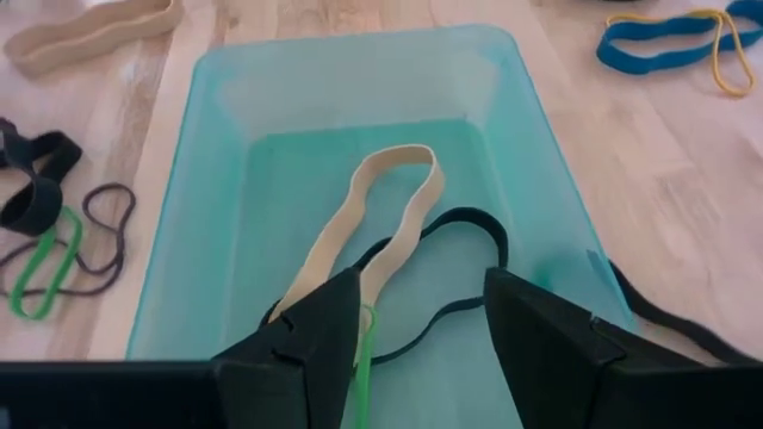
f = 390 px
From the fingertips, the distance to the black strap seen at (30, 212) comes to 24 centimeters.
